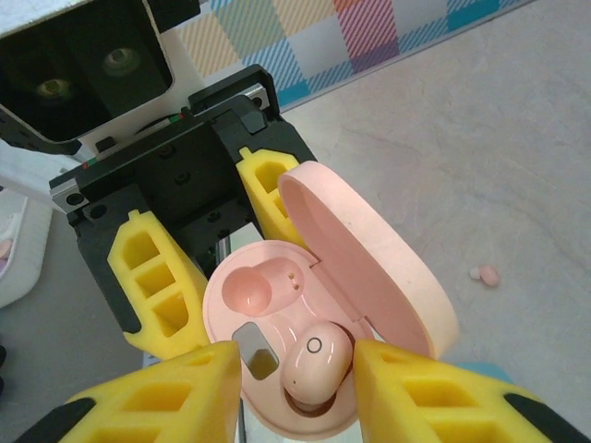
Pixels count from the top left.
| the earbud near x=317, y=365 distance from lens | 3.5 in |
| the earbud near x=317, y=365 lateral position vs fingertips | Right 0.2 in |
